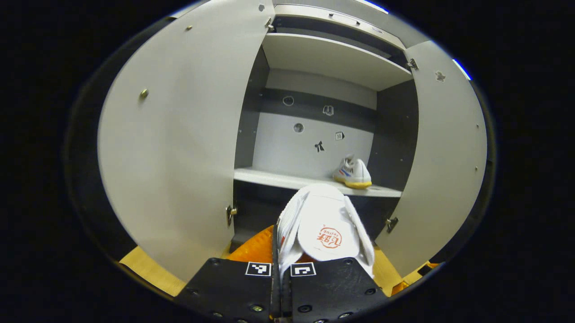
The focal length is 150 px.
- Depth to the open shoe cabinet seen at 314,147, please.
- about 0.545m
- Depth to pixel 208,149, please.
- about 0.191m
- Depth to pixel 272,138, please.
- about 0.538m
- Depth to pixel 368,146, please.
- about 0.536m
- Depth to pixel 385,157, please.
- about 0.426m
